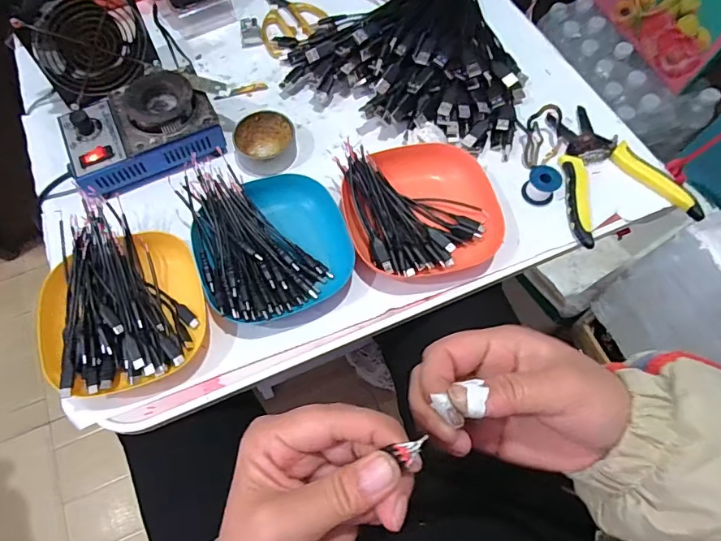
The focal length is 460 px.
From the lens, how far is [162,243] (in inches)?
16.77

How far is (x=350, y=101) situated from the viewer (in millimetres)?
526

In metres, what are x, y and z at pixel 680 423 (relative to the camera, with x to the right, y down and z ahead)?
(0.158, 0.076, 0.245)

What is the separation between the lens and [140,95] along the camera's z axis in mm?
439

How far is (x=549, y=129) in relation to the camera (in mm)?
511

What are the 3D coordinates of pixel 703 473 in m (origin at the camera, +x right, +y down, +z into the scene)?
(0.162, 0.096, 0.235)

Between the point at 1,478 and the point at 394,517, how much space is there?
960 millimetres

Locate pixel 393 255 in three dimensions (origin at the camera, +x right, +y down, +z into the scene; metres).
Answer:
(0.028, -0.013, 0.418)

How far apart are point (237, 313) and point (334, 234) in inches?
4.52

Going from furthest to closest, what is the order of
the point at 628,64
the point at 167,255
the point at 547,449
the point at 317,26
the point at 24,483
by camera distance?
the point at 628,64 → the point at 24,483 → the point at 317,26 → the point at 167,255 → the point at 547,449

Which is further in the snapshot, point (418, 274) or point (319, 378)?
point (319, 378)

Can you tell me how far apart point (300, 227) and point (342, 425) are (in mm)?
260

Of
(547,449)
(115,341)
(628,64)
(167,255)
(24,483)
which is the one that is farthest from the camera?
(628,64)

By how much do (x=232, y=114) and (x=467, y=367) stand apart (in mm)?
399

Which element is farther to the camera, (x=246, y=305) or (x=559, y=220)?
(x=559, y=220)

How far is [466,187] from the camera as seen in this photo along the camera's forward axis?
45.6 cm

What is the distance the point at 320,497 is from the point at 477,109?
1.346ft

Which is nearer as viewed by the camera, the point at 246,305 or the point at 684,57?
the point at 246,305

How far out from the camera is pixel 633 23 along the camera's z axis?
0.954 meters

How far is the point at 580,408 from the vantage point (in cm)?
24.0

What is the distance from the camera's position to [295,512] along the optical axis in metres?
0.196

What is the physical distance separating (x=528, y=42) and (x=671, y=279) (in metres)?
0.313

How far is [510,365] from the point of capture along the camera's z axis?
0.263 meters
